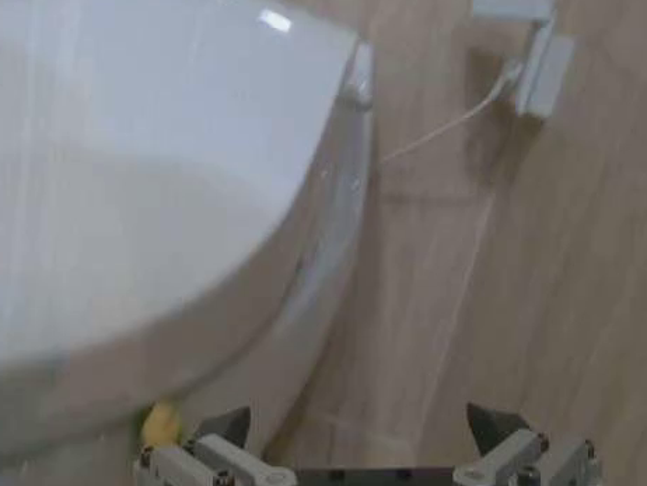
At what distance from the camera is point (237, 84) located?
44.2cm

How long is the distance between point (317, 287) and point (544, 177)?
0.35 metres

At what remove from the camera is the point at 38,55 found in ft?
1.44

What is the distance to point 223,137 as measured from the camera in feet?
1.27

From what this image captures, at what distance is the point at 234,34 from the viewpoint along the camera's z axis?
45.4 cm

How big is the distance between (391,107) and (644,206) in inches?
18.14

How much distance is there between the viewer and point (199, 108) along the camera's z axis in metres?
0.41

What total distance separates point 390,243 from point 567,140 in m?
0.35

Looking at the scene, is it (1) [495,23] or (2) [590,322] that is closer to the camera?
(2) [590,322]

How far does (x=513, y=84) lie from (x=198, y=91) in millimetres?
491

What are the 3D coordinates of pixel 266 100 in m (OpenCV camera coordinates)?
(-0.052, -0.101, 0.433)

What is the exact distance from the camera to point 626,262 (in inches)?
15.43

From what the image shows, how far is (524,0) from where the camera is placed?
2.083 feet

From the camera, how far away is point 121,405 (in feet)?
0.81

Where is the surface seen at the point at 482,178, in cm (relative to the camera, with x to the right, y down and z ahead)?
(28.5, -8.7, 80.1)

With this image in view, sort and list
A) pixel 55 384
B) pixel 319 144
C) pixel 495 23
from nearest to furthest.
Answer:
pixel 55 384, pixel 319 144, pixel 495 23

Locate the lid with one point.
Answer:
(100, 163)

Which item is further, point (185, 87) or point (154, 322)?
point (185, 87)
